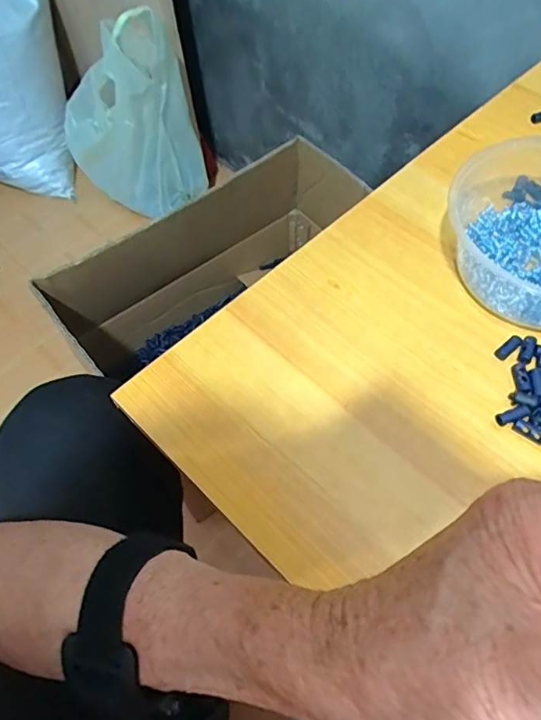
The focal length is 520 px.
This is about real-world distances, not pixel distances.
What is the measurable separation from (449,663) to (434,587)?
0.062 ft

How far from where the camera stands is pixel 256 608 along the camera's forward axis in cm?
17.6

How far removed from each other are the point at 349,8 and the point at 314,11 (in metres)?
0.073

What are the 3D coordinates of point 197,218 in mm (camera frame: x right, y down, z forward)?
(-106, -205, 761)

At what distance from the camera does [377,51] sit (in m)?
0.729

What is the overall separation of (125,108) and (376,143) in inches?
17.21

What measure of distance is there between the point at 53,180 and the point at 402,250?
99.0 cm

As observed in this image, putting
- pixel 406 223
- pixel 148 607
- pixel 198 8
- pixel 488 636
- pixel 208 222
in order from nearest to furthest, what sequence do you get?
pixel 488 636 → pixel 148 607 → pixel 406 223 → pixel 208 222 → pixel 198 8

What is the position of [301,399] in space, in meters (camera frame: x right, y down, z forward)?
(0.019, 0.025, 0.322)

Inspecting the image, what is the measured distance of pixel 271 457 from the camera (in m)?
0.303

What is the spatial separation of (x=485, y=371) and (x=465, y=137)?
0.769ft

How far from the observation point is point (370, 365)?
336 millimetres

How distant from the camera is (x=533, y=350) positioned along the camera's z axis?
325 millimetres

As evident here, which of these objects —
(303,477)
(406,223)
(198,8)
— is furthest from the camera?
(198,8)

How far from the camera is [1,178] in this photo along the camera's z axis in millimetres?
1131

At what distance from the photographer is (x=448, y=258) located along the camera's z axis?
379 mm

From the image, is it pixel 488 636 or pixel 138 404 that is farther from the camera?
pixel 138 404

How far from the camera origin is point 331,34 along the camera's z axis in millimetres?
771

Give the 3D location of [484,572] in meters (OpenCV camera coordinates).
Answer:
(0.059, 0.058, 0.141)

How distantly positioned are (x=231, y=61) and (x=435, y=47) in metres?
0.464

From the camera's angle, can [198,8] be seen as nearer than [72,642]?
No

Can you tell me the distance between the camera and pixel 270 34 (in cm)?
85.8

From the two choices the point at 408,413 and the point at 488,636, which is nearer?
the point at 488,636
